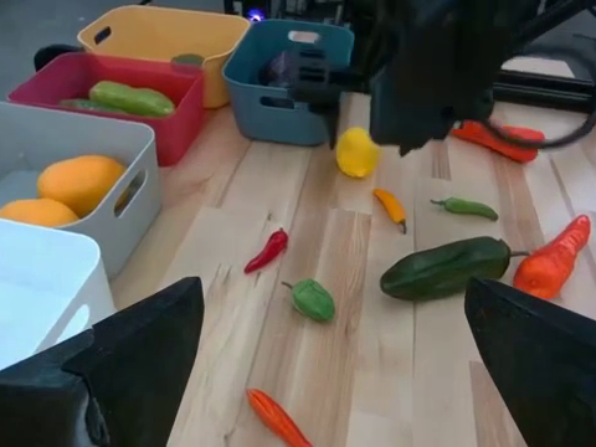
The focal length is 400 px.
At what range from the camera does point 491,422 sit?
279mm

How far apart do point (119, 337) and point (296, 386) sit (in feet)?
0.797

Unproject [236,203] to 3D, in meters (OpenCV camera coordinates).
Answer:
(-0.064, -0.021, 0.423)

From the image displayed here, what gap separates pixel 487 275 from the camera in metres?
0.349

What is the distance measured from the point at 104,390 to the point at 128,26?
0.643m

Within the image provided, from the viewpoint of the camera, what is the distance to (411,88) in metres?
0.243

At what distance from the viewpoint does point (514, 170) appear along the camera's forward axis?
0.485 m

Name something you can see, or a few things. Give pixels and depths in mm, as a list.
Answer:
- carrot [551, 253]: 346 mm
- lemon [356, 152]: 437 mm
- red chili [266, 252]: 368 mm
- small green pepper [312, 299]: 321 mm
- dark cucumber [445, 270]: 338 mm

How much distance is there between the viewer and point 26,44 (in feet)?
8.650

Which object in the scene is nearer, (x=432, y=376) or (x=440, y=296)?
(x=432, y=376)

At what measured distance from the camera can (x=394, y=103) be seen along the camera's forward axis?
253 mm

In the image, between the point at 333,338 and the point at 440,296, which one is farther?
the point at 440,296

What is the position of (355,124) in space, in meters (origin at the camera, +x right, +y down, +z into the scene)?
(0.077, -0.132, 0.539)

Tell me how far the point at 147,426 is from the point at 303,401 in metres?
0.227

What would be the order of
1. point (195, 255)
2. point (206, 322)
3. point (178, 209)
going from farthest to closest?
1. point (178, 209)
2. point (195, 255)
3. point (206, 322)

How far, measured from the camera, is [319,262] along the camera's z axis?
0.372 metres

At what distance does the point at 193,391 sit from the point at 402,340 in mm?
165

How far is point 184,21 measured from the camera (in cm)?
57.7
